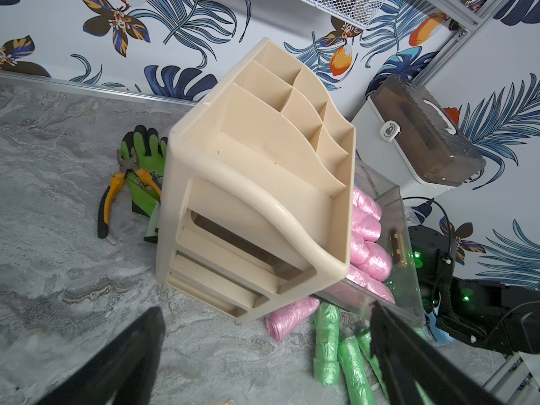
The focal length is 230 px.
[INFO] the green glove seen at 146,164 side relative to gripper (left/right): left
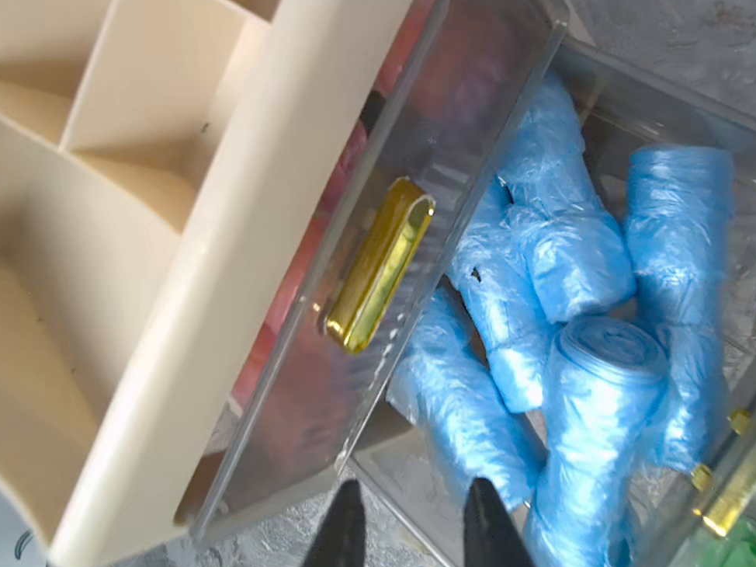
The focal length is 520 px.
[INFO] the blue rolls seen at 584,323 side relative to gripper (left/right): right
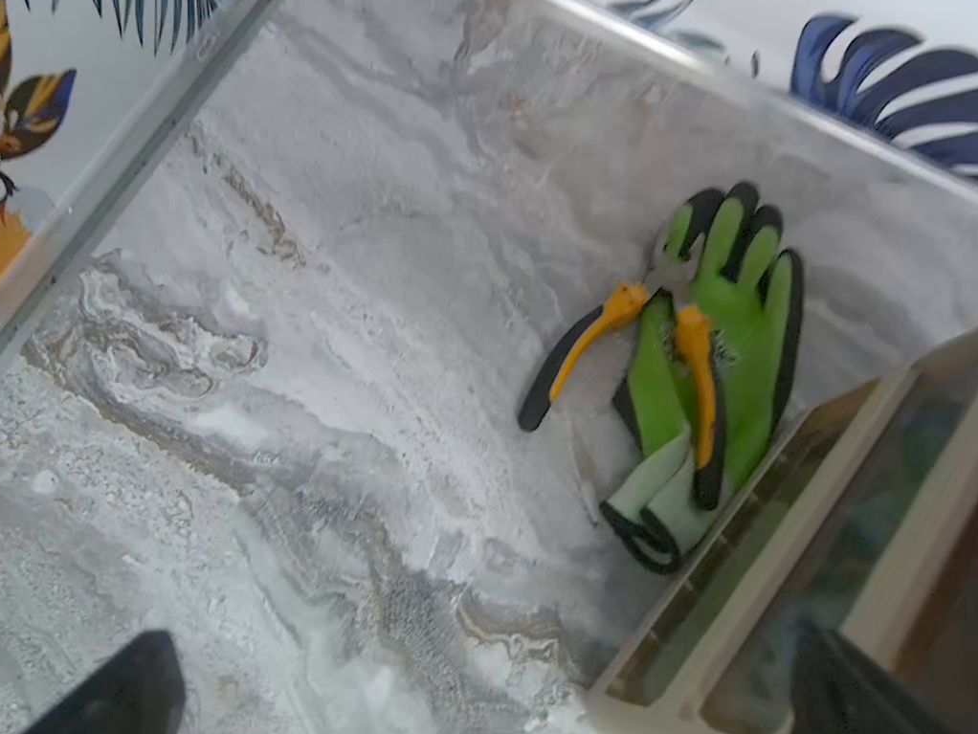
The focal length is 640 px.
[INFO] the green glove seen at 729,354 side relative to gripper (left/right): right
